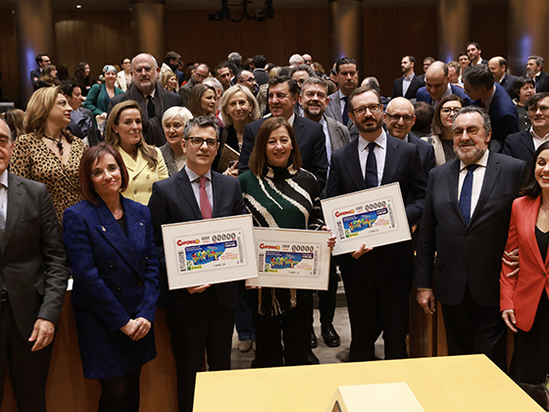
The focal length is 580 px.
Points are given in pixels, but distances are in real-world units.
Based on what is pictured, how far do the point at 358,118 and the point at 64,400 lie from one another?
2183 mm

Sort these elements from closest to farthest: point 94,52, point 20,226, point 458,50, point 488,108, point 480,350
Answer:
point 20,226, point 480,350, point 488,108, point 458,50, point 94,52

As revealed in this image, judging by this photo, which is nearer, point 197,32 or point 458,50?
point 458,50

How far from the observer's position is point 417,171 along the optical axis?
3.37m

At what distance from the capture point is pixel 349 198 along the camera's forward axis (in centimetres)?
312

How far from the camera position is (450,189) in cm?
306

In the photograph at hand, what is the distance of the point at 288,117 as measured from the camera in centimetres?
394

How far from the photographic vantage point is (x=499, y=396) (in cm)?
203

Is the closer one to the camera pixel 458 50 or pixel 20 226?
pixel 20 226

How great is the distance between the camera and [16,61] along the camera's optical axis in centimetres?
1632

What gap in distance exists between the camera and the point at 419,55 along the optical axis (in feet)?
57.6

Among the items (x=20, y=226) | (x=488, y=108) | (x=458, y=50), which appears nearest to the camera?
(x=20, y=226)

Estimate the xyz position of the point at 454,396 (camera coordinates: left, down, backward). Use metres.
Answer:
(-0.62, 0.66, -2.03)

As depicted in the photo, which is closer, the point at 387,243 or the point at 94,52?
the point at 387,243

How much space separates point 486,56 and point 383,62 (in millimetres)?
2995

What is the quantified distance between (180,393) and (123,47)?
15189 mm

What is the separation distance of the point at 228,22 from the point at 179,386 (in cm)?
1532

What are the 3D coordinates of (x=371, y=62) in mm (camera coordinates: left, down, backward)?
(-2911, -4330, -17637)

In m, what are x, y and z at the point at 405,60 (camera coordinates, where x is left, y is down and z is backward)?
(-2.02, -2.24, -9.02)

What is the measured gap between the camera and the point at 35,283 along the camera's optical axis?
103 inches

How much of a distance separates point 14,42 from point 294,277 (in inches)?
625

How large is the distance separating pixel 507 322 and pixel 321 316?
1710mm

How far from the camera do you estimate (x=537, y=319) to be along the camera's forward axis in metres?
2.85
